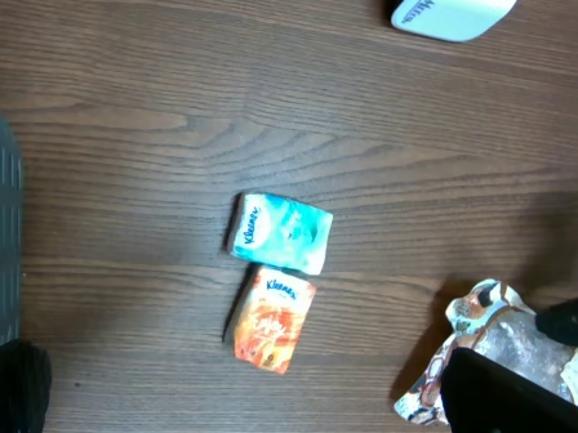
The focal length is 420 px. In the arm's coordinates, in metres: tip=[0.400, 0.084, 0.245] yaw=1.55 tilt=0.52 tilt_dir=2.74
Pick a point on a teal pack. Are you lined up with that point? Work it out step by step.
Teal pack: at (279, 237)
Spot straight below the gripper: (177, 264)
Gap right in the picture ≈ 0.078 m
Gap up in the picture ≈ 0.023 m
Picture right, in the arm's axes = (cos(yaw), sin(yaw)) = (cos(1.55), sin(1.55)) = (0.021, 1.000)
Picture up, in the arm's axes = (-sin(yaw), cos(yaw)) = (-1.000, 0.021)
Move = gap right * picture right + gap up * picture up = 0.078 * (0.021, 1.000) + 0.023 * (-1.000, 0.021) = (-0.021, 0.078) m
New position = tip + move = (0.400, 0.084) + (-0.021, 0.078) = (0.379, 0.162) m
Length of the move = sqrt((-0.021)^2 + 0.078^2) = 0.081 m
Lined up (within 0.02 m)? 0.081 >= 0.02, so no
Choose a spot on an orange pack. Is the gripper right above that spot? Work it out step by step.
Orange pack: at (272, 311)
Spot straight below the gripper: (177, 264)
Gap right in the picture ≈ 0.074 m
Gap up in the picture ≈ -0.035 m
Picture right, in the arm's axes = (cos(yaw), sin(yaw)) = (cos(1.55), sin(1.55)) = (0.021, 1.000)
Picture up, in the arm's axes = (-sin(yaw), cos(yaw)) = (-1.000, 0.021)
Move = gap right * picture right + gap up * picture up = 0.074 * (0.021, 1.000) + (-0.035) * (-1.000, 0.021) = (0.037, 0.073) m
New position = tip + move = (0.400, 0.084) + (0.037, 0.073) = (0.437, 0.157) m
Length of the move = sqrt(0.037^2 + 0.073^2) = 0.082 m
Lined up (within 0.02 m)? 0.082 >= 0.02, so no
